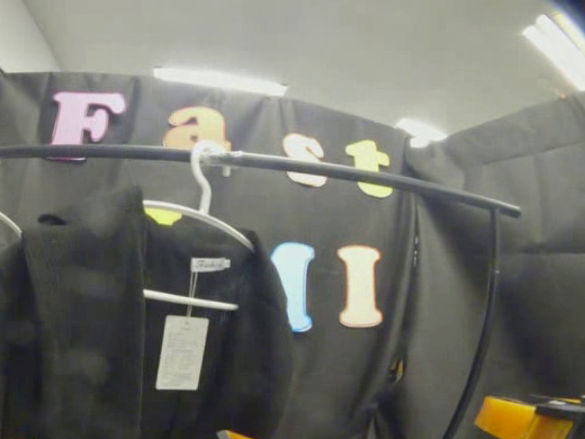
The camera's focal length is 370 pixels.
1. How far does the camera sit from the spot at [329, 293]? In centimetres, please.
Depth: 96.0 centimetres.
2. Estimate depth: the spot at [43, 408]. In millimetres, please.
Looks like 174 millimetres.
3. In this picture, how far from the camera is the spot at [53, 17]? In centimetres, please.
212.2 centimetres from the camera.
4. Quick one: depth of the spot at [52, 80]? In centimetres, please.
I'd say 113.9 centimetres.
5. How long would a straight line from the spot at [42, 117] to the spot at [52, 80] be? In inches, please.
roughly 8.9 inches
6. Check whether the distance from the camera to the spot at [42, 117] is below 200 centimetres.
yes
